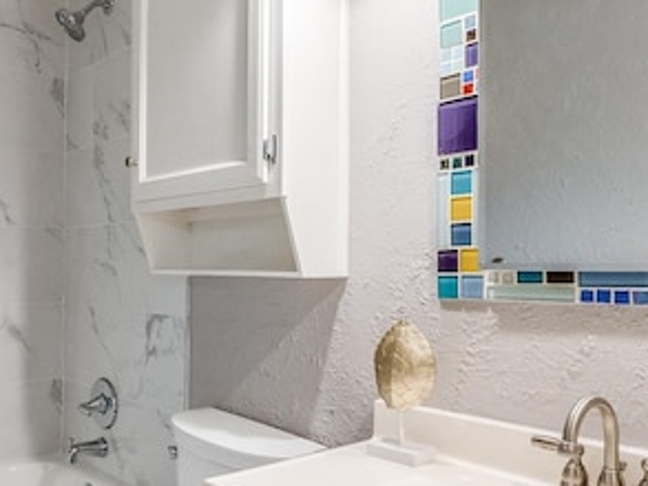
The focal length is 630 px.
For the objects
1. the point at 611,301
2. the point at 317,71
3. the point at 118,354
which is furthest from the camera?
the point at 118,354

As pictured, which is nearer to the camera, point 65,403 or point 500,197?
point 500,197

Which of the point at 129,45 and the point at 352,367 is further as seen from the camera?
the point at 129,45

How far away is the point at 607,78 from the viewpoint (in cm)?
118

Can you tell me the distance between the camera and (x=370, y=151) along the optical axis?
145cm

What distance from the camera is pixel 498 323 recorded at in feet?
4.11

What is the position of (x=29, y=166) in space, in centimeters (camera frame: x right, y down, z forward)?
(-115, -31, 232)

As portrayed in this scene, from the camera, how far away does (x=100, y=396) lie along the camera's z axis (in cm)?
214

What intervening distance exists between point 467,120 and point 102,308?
1464 mm

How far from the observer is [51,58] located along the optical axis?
95.1 inches

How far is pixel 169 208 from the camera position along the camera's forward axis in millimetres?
1595

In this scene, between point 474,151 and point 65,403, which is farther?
point 65,403

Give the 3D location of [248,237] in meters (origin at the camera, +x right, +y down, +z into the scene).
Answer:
(-0.20, -0.01, 1.67)

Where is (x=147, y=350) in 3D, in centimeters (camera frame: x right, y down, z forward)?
(-59, 36, 201)

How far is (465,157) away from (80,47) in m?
1.73

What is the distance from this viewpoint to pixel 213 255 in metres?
1.76

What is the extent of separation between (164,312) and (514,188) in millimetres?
1125

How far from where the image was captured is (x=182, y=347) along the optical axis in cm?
188

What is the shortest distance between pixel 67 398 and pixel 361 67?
1.73 metres

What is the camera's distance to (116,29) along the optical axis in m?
2.22

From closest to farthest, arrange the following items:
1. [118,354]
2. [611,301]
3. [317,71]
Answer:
[611,301] → [317,71] → [118,354]

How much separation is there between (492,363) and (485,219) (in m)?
0.26

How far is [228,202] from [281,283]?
288mm
